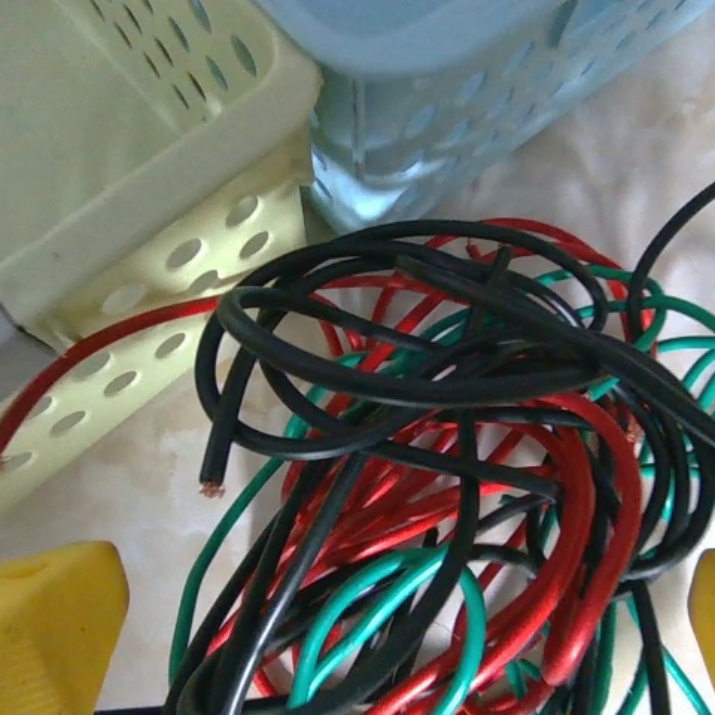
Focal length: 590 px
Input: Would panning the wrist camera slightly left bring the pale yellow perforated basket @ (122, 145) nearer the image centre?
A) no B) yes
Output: B) yes
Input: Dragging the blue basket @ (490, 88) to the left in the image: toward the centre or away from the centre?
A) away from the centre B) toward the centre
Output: B) toward the centre
